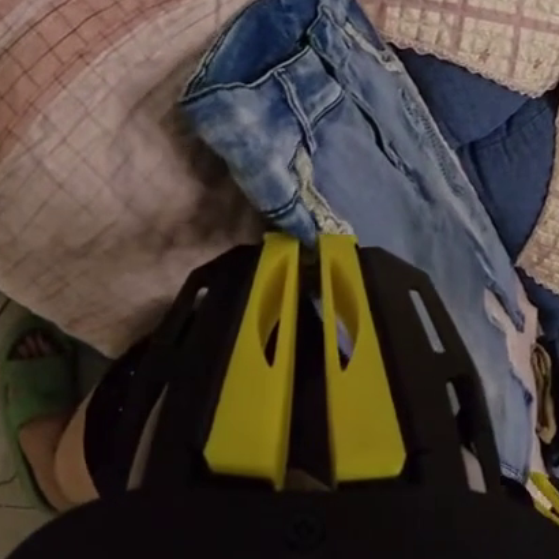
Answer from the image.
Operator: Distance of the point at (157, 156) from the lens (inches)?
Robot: 10.5in, roughly.
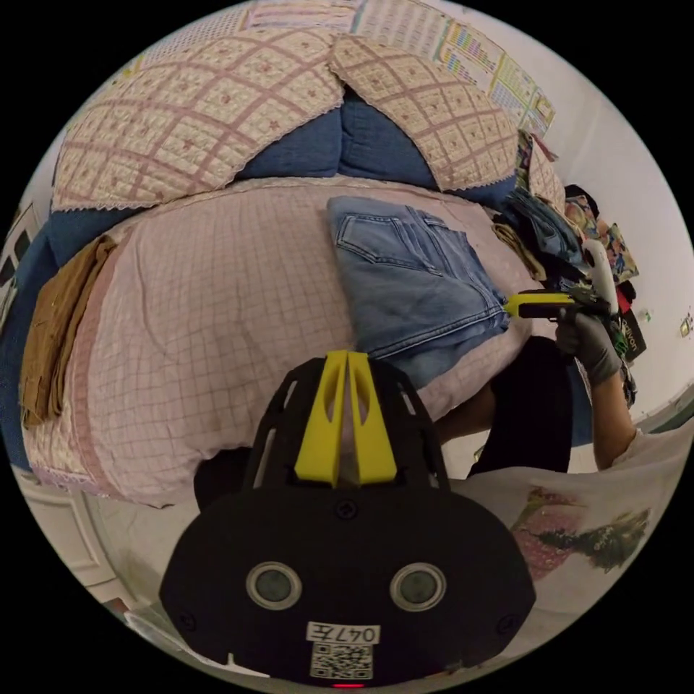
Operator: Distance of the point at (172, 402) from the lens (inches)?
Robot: 8.1in, roughly.
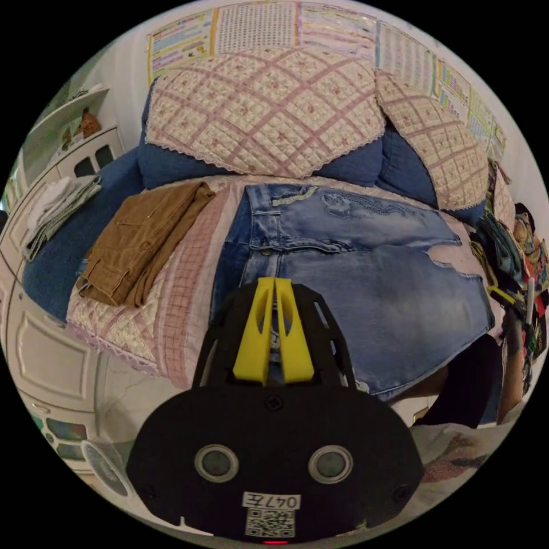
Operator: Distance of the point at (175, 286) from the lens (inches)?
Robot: 13.4in, roughly.
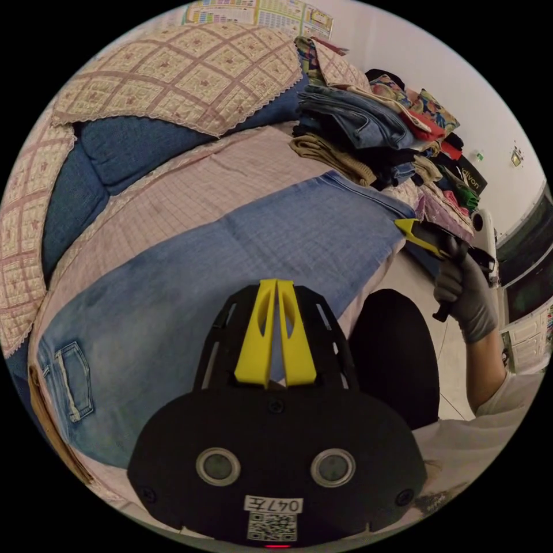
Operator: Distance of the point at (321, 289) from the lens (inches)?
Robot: 11.6in, roughly.
